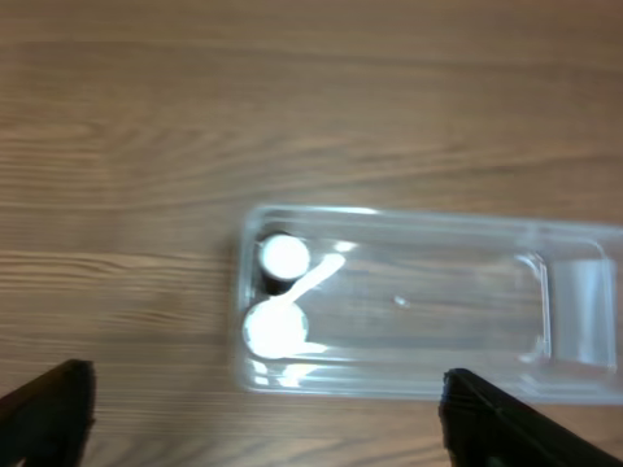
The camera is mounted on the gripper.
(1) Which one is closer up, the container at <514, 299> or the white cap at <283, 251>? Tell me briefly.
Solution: The white cap, by the look of it.
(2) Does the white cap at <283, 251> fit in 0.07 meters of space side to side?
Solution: Yep.
